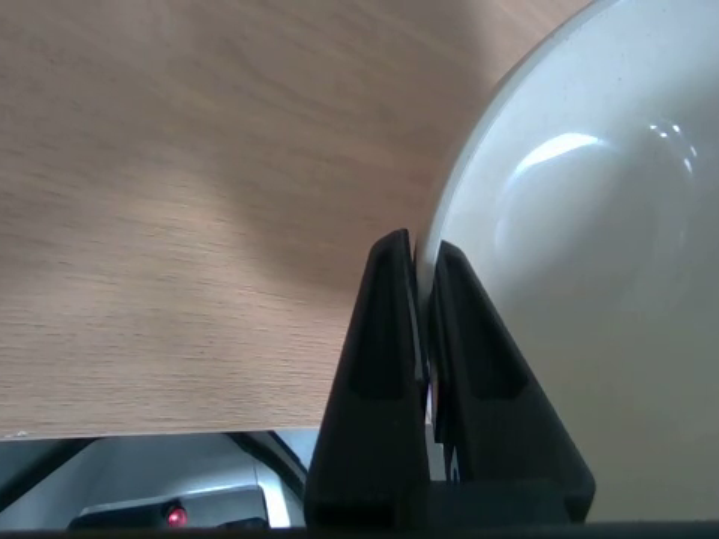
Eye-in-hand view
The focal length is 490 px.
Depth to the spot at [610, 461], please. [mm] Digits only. 148
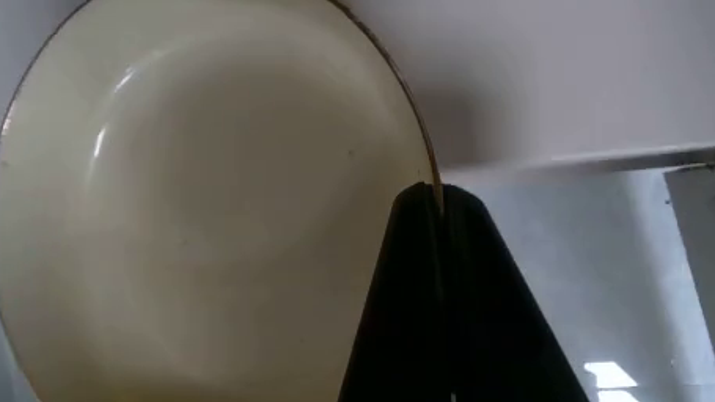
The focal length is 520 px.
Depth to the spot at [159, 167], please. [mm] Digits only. 176
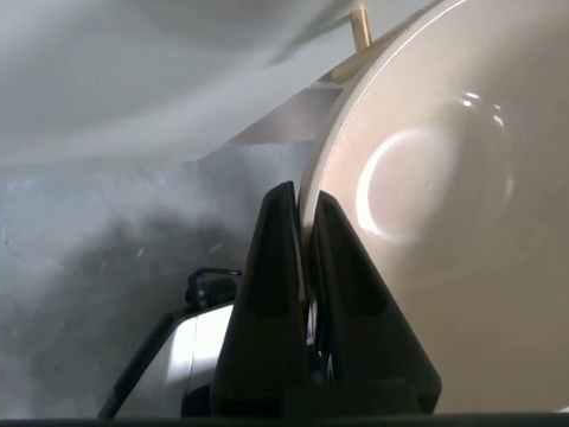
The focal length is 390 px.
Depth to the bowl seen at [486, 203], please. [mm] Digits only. 176
